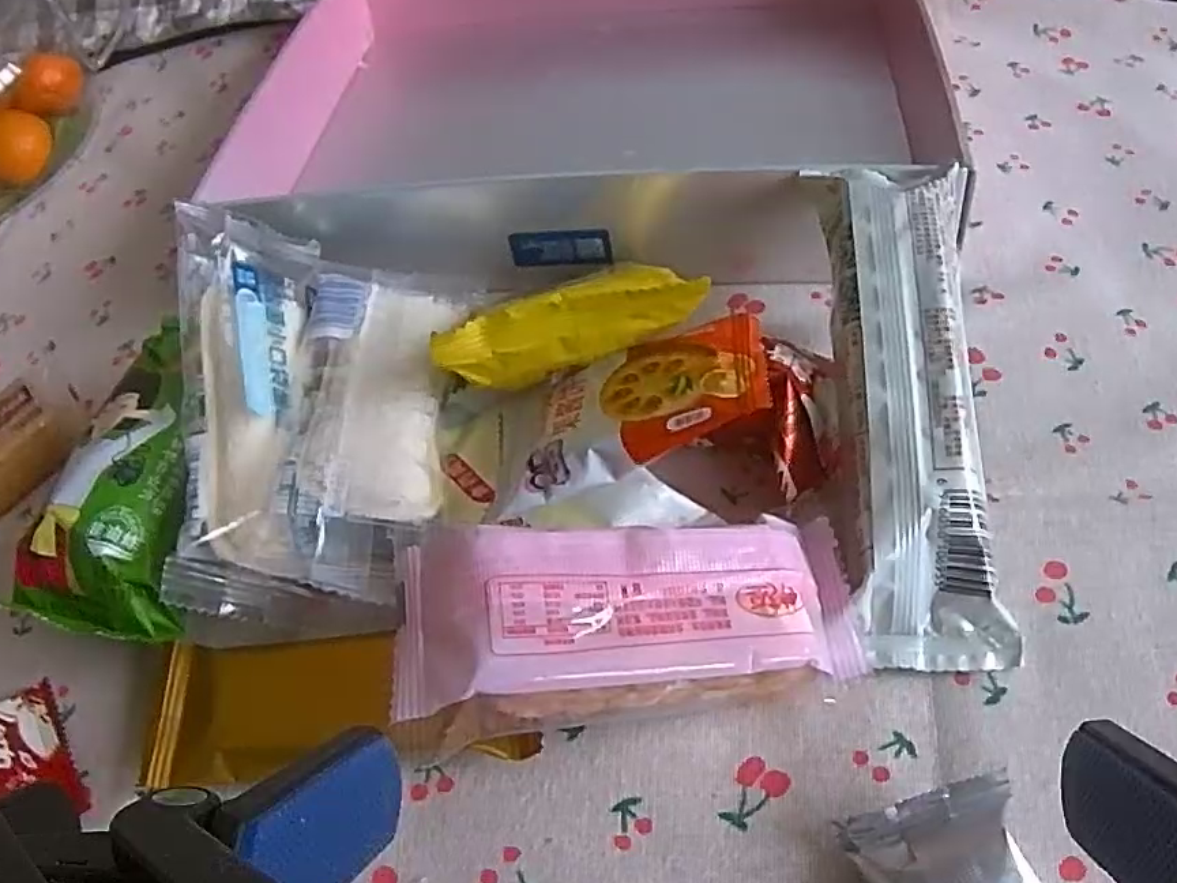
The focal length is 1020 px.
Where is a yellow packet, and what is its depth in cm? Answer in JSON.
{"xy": [606, 311], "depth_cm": 23.7}
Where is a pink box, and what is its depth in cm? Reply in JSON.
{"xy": [636, 90], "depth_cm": 38.9}
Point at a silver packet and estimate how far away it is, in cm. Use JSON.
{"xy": [939, 853], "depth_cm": 19.9}
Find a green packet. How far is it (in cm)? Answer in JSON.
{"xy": [91, 558], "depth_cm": 21.8}
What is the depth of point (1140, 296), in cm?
31.3
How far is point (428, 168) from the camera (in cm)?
36.5
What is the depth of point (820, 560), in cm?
23.6
